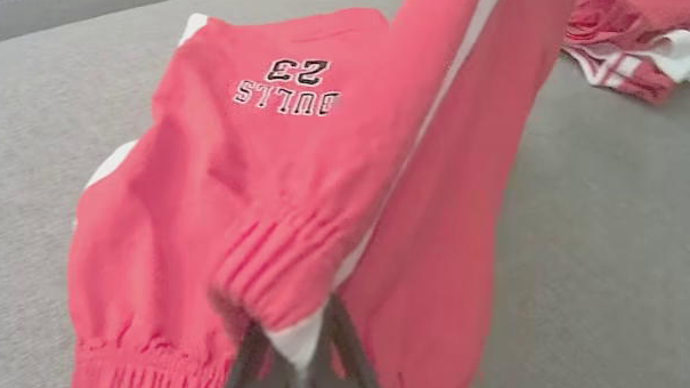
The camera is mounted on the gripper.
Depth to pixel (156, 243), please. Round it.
20 cm.
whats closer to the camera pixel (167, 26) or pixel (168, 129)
Pixel (168, 129).
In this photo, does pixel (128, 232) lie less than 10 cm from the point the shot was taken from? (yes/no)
No.
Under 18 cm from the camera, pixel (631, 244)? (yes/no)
No.
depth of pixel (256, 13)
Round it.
42 cm.
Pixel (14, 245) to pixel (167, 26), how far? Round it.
22 cm.
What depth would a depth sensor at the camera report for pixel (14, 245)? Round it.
23 cm.
